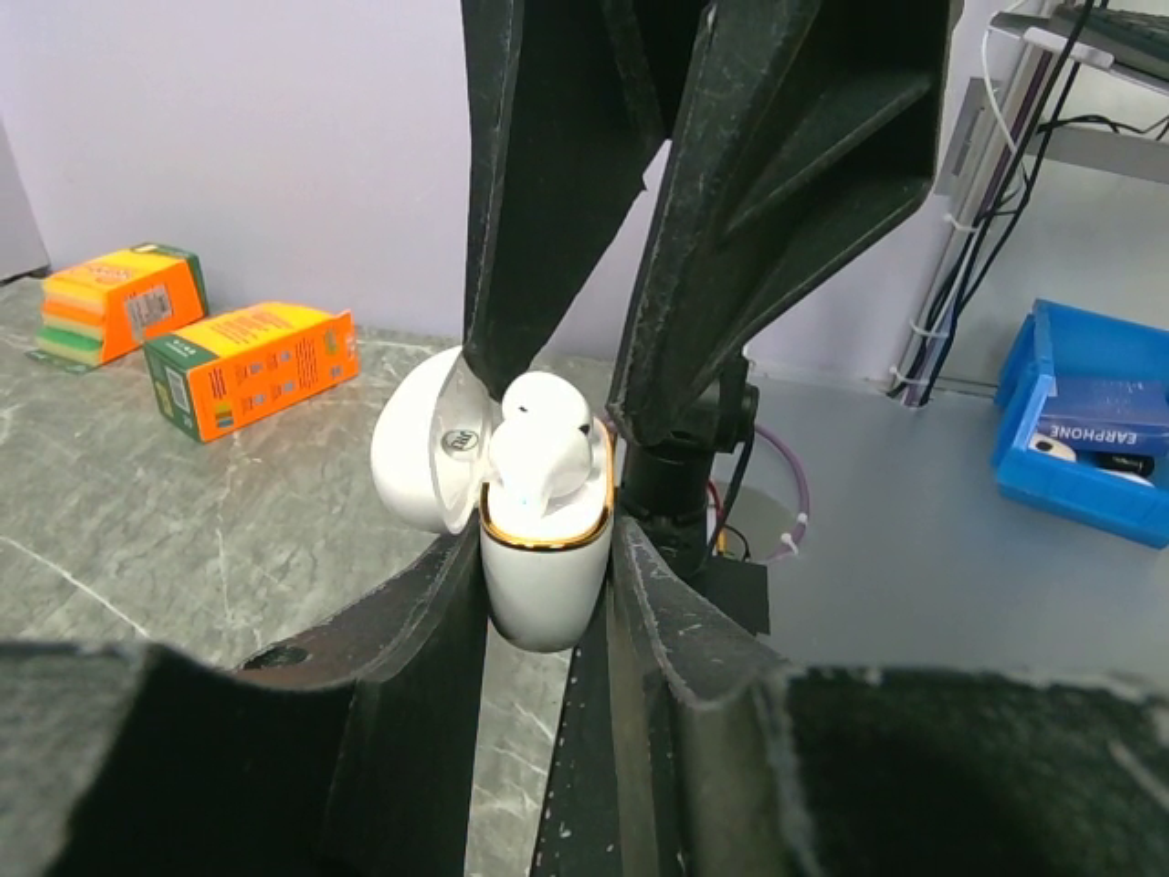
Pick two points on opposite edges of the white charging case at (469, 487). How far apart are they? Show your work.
True size ≈ 4.4 cm
Endpoints: (372, 437), (606, 557)
Size in pixels = √((606 − 372)² + (557 − 437)²) = 263 px
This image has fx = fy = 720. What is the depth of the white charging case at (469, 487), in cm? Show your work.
Distance from the camera = focal length × true size / size in pixels = 720 × 4.4 / 263 = 12.0 cm
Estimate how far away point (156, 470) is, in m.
0.555
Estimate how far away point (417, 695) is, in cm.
7.7
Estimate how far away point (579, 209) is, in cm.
14.5
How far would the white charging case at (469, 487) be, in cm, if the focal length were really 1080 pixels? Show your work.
Distance from the camera = focal length × true size / size in pixels = 1080 × 4.4 / 263 = 18.1 cm
